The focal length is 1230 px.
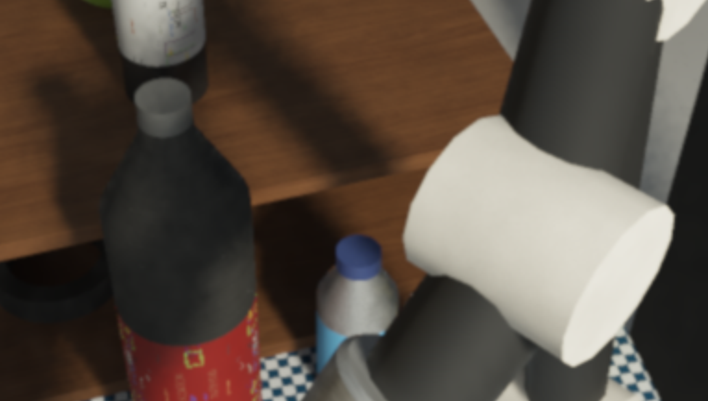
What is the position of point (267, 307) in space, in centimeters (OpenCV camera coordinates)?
(-6.6, 8.2, 93.7)

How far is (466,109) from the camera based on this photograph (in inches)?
33.78

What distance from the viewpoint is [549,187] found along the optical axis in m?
0.385

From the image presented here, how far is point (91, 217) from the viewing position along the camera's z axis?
0.776 meters

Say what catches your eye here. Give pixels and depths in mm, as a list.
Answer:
- bottle (185, 292): 694 mm

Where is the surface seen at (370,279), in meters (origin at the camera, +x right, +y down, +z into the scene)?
(0.011, 0.052, 0.813)

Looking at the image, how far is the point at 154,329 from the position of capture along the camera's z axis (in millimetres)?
720

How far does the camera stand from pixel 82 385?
879 millimetres

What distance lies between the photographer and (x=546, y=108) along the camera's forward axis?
1.327 ft

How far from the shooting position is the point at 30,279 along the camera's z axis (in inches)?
37.47

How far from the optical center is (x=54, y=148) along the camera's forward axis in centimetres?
82.3
